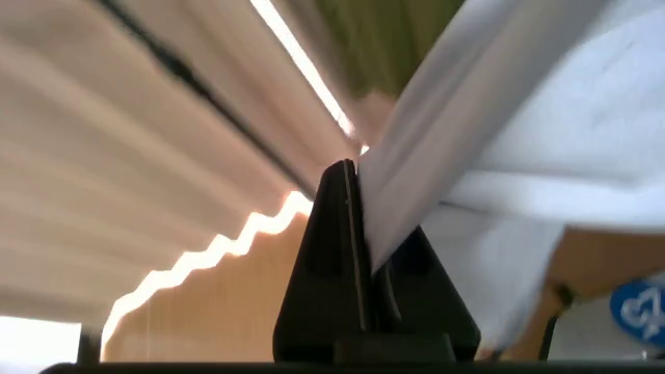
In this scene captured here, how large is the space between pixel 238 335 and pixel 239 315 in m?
0.07

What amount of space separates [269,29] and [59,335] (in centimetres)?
151.0

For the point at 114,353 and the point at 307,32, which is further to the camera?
the point at 114,353

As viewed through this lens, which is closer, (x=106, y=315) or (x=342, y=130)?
(x=342, y=130)

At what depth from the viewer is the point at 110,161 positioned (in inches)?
33.35

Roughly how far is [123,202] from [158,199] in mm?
93

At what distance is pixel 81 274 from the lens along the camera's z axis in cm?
120.2

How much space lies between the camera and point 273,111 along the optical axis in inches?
33.72

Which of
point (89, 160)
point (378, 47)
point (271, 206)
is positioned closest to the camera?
point (378, 47)

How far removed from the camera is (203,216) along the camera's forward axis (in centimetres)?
115.5

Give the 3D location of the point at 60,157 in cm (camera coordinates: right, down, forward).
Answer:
(-63.0, -7.2, 79.0)

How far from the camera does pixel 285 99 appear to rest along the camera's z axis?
0.83 m

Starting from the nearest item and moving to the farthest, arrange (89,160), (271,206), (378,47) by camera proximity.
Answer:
(378,47), (89,160), (271,206)

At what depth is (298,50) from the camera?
2.481 feet

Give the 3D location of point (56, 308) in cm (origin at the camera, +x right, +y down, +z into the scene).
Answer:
(-106.5, 47.3, 131.4)

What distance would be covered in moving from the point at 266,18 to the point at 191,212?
691 mm

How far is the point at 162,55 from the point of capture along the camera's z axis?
17.30 inches

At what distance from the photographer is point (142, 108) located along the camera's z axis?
75.4 cm

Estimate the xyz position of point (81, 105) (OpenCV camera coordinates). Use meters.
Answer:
(-0.519, -0.174, 0.705)

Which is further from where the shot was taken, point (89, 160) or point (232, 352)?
point (232, 352)

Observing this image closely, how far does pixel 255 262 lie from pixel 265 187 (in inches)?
14.84

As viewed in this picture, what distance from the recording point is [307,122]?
0.91m

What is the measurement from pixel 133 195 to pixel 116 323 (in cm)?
91.3
